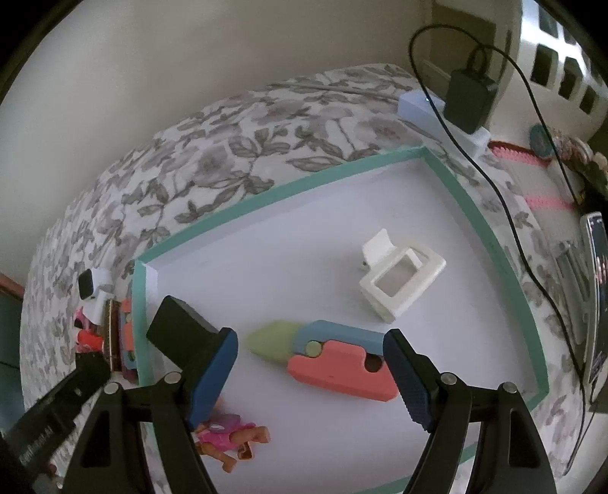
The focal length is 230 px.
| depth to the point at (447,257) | 0.157 m |
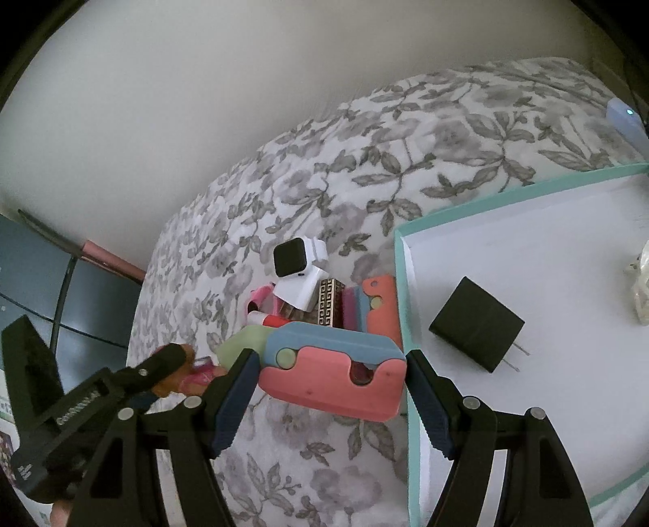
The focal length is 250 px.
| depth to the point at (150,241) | 0.958 m |
